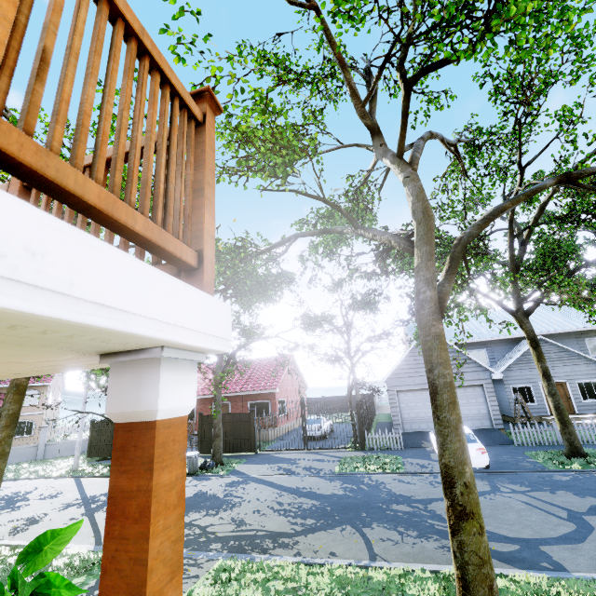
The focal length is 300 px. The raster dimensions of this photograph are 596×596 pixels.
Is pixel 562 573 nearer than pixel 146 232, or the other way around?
pixel 146 232

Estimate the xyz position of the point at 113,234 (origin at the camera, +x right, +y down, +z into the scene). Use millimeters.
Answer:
(-909, -314, 1466)

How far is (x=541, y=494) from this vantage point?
30.2ft

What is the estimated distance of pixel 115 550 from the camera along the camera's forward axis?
87 cm

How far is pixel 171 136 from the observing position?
1.22 metres

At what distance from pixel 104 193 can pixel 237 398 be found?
2673 cm

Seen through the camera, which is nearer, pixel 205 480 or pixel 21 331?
pixel 21 331

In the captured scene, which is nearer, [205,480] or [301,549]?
[301,549]

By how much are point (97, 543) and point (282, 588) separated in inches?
243

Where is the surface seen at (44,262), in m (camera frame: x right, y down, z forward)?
(-0.48, -0.07, 0.57)

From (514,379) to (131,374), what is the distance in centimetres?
2682

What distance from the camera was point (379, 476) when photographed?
491 inches

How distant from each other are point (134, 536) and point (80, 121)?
46.3 inches

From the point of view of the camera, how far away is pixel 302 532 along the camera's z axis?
26.4 feet

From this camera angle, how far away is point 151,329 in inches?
32.2

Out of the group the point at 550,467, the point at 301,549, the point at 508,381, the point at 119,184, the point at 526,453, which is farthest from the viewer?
the point at 508,381

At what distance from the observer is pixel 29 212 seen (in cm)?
56

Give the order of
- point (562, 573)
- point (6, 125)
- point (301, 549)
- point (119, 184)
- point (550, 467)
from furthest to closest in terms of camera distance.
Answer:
point (550, 467), point (301, 549), point (562, 573), point (119, 184), point (6, 125)

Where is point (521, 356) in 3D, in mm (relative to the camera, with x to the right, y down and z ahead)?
(16429, 4269, 21859)

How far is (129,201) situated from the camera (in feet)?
3.04

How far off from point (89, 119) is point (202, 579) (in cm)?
850

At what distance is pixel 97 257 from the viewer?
68cm

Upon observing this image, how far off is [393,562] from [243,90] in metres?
9.29
